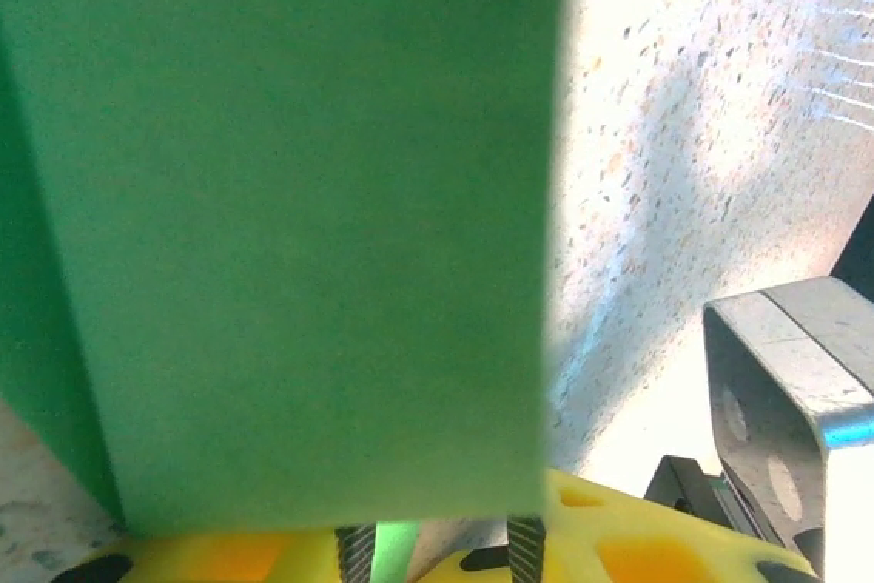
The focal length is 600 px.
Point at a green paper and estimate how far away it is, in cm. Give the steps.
Pixel: (285, 105)
Edge pixels: (50, 219), (543, 219)
Apparent size = 543 − 50 = 493 px
Actual size ≈ 4.1 cm
Distance from the camera = focal length × actual size / apparent size = 600 × 4.1 / 493 = 5.0 cm
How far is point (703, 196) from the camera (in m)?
0.163
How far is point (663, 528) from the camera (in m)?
0.069
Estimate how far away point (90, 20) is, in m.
0.042
